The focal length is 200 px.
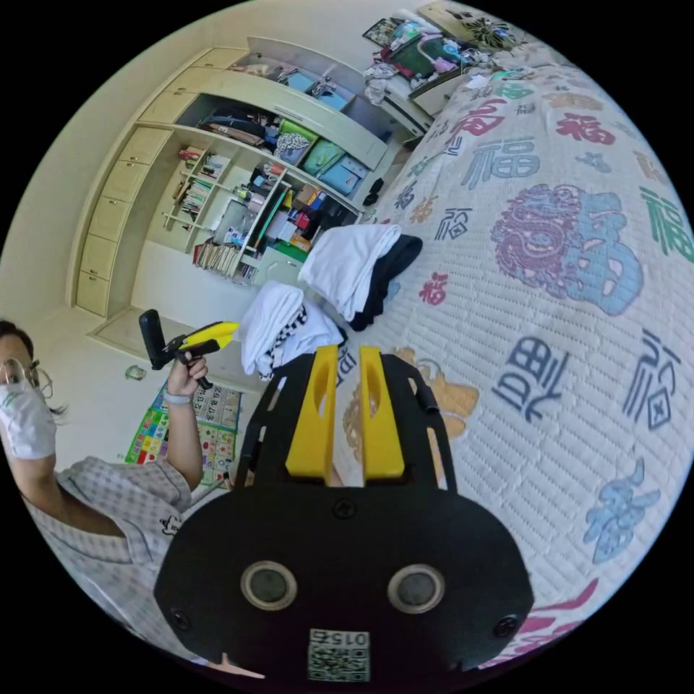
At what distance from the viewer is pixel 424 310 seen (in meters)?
0.209

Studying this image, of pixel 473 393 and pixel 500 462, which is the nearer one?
pixel 500 462

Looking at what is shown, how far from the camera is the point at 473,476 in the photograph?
11.6 cm

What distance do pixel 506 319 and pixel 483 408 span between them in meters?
0.072

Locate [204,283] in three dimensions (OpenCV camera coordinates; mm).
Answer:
(-1654, -816, 1913)

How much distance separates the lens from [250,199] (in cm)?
149.0

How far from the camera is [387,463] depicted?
0.061 meters

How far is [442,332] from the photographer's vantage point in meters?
0.182

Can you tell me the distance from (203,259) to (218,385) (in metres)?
1.195

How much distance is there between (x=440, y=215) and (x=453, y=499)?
0.994 feet

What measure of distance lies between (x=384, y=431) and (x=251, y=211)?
7.208 feet

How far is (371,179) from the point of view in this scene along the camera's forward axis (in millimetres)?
1550

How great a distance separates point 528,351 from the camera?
111 millimetres

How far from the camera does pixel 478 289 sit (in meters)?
0.158

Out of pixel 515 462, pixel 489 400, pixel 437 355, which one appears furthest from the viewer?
pixel 437 355

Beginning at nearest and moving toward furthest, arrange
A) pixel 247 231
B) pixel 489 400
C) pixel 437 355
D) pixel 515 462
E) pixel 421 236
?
1. pixel 515 462
2. pixel 489 400
3. pixel 437 355
4. pixel 421 236
5. pixel 247 231

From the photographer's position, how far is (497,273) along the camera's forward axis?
14.3cm

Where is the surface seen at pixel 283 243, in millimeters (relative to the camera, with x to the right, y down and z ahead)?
(-666, -1139, 1870)

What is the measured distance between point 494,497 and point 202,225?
2703 mm

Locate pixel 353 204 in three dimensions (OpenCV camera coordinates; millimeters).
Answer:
(54, -1373, 1573)

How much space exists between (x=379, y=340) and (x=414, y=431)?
0.643 ft

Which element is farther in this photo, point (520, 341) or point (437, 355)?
point (437, 355)

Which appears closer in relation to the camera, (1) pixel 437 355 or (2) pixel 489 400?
(2) pixel 489 400
